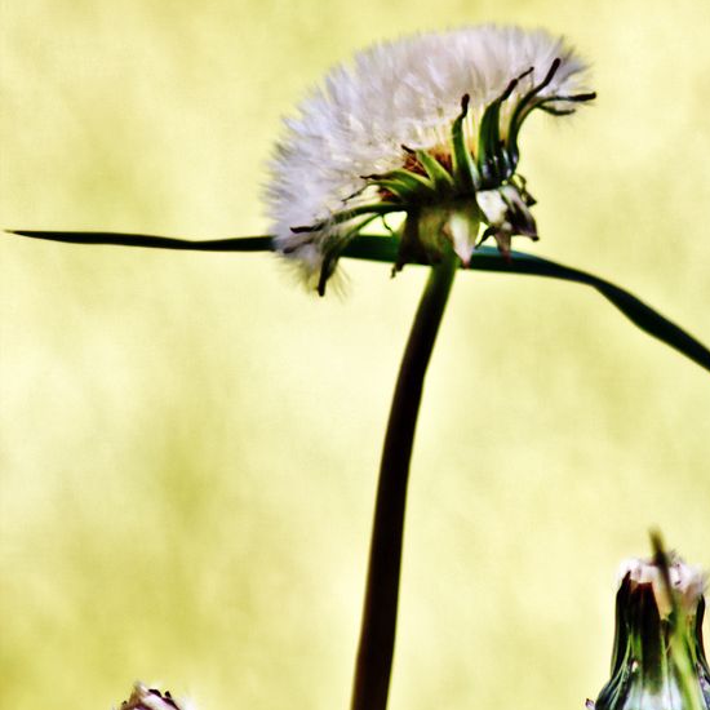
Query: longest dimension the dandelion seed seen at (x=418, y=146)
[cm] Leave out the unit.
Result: 3.5
